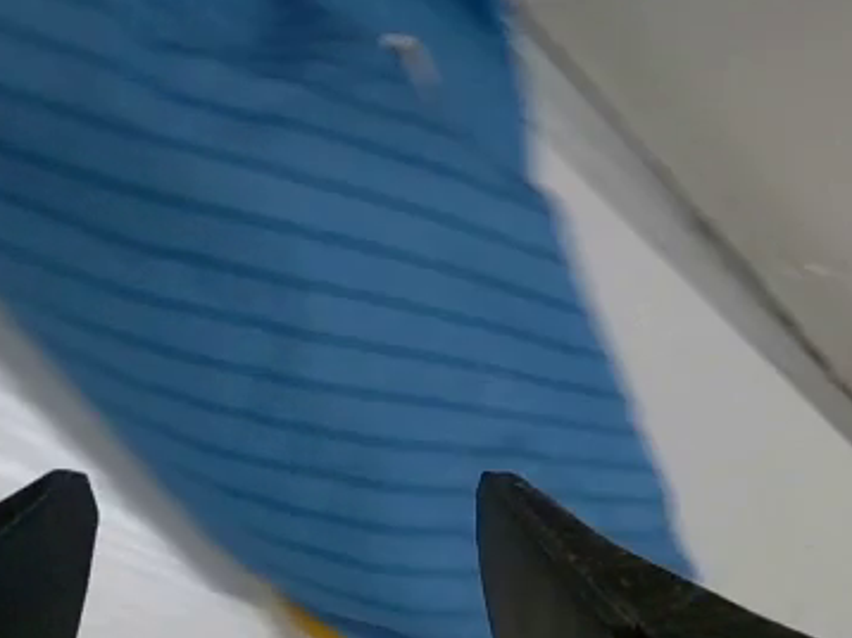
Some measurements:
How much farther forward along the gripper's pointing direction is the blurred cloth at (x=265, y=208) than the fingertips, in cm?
12.3 cm
